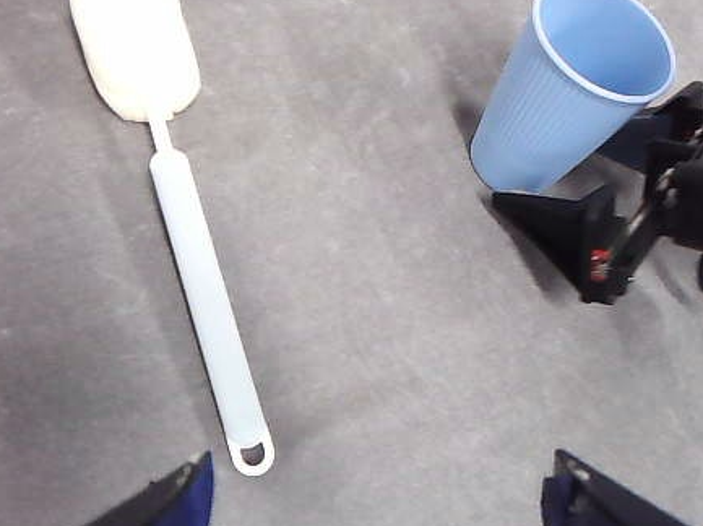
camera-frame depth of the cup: 43.5cm
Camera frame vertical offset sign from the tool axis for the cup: up
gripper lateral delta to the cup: right by 12.3cm
